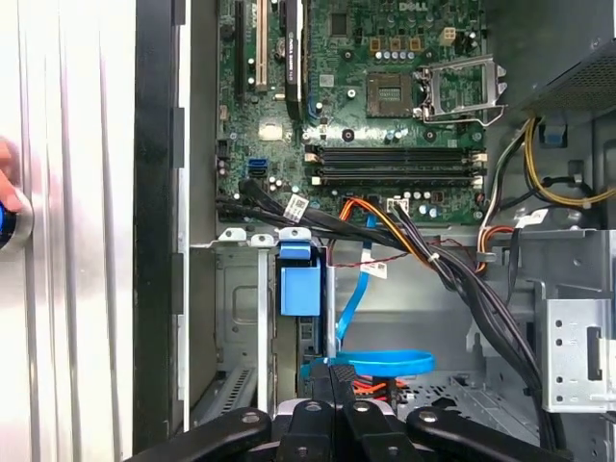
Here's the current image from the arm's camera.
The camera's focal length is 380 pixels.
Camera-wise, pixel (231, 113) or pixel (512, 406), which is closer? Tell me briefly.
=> Pixel (512, 406) is nearer.
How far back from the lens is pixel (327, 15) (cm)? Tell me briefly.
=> Around 35.5 centimetres.
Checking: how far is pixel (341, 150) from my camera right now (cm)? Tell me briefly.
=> Its depth is about 34.0 centimetres.
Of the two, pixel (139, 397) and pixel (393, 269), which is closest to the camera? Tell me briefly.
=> That's pixel (139, 397).
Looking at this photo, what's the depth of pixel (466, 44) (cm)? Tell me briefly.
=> Approximately 34.7 centimetres.
